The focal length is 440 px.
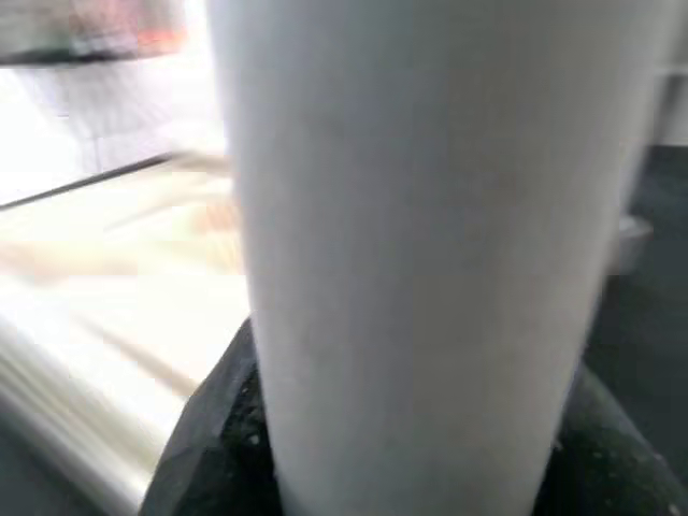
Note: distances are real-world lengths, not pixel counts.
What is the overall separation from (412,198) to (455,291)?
12mm

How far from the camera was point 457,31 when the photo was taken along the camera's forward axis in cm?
3.6

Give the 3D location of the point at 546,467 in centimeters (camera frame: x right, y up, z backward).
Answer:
(2.8, -3.0, -6.1)

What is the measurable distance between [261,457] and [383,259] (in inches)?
1.36

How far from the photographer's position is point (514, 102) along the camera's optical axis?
0.040 m

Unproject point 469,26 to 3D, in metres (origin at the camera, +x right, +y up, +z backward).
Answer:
(0.010, 0.019, -0.036)

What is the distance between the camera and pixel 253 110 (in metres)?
0.045

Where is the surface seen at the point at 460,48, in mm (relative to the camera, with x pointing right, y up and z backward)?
(10, 17, -37)

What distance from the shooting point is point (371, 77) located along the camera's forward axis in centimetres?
3.9

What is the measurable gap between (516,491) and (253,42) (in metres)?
0.062

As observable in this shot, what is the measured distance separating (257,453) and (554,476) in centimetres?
4.1

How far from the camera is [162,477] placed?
56 millimetres

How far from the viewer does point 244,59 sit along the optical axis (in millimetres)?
43

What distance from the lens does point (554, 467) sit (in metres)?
0.060

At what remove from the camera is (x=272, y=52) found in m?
0.041

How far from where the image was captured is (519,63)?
38mm

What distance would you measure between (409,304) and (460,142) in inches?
0.70
